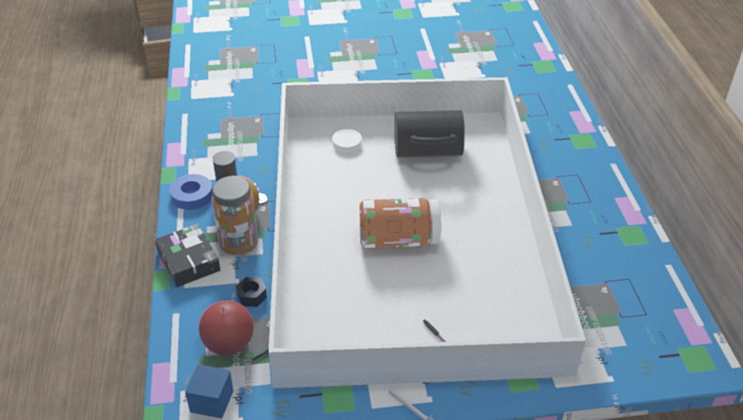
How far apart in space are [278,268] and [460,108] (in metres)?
0.539

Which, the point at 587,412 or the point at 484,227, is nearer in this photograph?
the point at 587,412

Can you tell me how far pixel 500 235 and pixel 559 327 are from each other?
7.67 inches

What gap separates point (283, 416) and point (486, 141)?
0.651 metres

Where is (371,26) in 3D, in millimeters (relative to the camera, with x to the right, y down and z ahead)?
(1, -387, 1803)

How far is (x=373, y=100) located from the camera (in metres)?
1.538

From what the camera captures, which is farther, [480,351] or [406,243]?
[406,243]

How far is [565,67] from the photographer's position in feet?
5.537

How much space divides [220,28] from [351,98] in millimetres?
426

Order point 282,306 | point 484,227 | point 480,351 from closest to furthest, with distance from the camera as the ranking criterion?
point 480,351
point 282,306
point 484,227

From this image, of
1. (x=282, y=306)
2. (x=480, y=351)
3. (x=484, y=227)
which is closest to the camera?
(x=480, y=351)

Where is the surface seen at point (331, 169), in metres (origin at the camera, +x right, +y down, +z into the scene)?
(-0.067, -0.069, 1.447)

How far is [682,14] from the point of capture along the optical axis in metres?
3.090

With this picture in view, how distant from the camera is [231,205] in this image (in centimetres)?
122.6

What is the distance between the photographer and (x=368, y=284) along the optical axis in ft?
4.100

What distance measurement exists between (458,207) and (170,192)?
0.465 metres

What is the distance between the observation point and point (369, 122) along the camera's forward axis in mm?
1545

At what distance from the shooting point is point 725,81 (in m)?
2.767

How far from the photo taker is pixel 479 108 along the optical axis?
156.3cm

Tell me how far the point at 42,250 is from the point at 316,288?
3.969 ft

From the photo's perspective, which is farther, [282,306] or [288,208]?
[288,208]

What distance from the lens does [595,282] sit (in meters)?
1.259

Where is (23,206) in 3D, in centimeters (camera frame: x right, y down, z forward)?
(-94.2, -1.1, 231.1)
